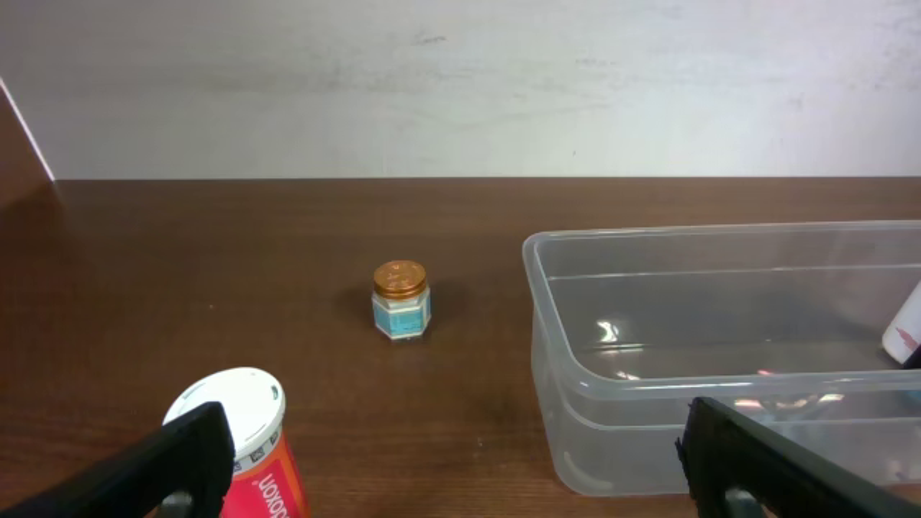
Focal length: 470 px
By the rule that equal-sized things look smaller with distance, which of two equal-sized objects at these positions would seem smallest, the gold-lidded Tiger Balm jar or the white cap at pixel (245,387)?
the gold-lidded Tiger Balm jar
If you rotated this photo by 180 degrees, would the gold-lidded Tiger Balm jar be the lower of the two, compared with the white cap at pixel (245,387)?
yes
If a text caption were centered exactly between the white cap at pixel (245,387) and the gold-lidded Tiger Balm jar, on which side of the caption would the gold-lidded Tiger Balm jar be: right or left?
right
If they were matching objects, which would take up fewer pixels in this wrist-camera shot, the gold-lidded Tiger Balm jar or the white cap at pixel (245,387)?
the gold-lidded Tiger Balm jar
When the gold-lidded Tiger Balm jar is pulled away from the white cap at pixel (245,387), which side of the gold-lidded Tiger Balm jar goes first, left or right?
right
